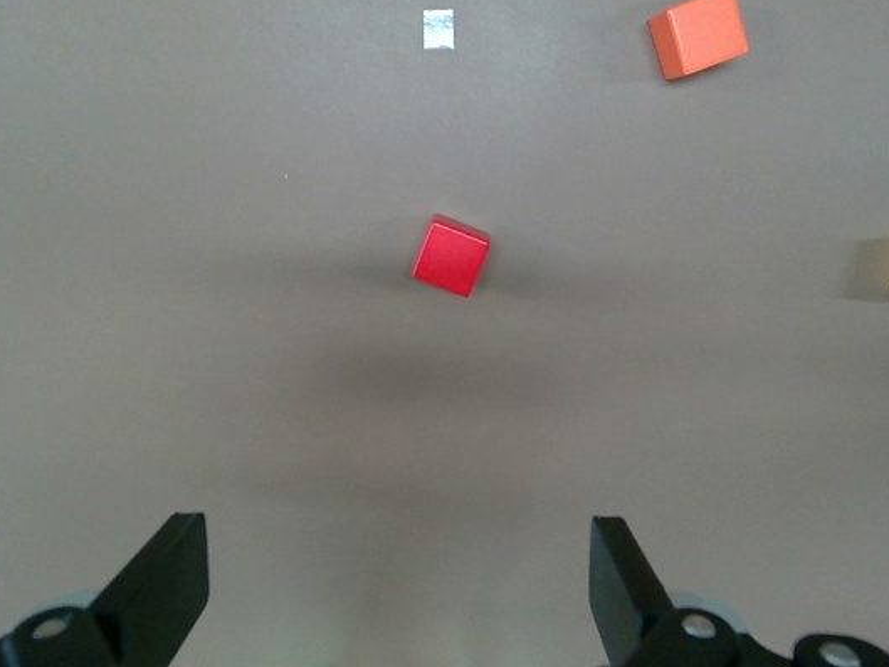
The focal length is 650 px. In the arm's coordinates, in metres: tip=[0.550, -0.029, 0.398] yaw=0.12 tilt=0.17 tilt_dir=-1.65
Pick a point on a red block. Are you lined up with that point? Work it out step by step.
Red block: pixel (454, 252)
Going straight down, the gripper lands at: (443, 249)
Error right in the picture ~ 0.009 m
Error up in the picture ~ -0.003 m
Picture right, in the arm's axes = (cos(yaw), sin(yaw)) = (cos(0.12), sin(0.12)) = (0.993, 0.120)
Picture up, in the arm's axes = (-sin(yaw), cos(yaw)) = (-0.120, 0.993)
Move = error right * picture right + error up * picture up = 0.009 * (0.993, 0.120) + (-0.003) * (-0.120, 0.993) = (0.009, -0.002) m
Target = tip + move = (0.550, -0.029) + (0.009, -0.002) = (0.559, -0.031) m
Distance to move = sqrt(0.009**2 + (-0.002)**2) = 0.009 m
Lined up (within 0.02 m)? 0.009 < 0.02, so yes
